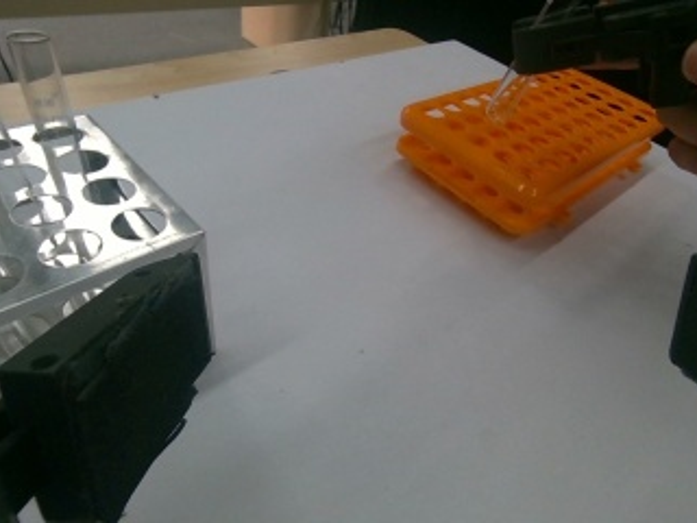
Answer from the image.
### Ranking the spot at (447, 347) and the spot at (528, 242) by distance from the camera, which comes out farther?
The spot at (528, 242)

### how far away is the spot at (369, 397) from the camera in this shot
223 mm

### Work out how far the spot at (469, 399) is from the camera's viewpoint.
228 mm

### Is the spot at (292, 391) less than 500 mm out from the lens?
Yes

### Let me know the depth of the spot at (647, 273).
316 mm

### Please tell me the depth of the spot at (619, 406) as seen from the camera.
234 mm

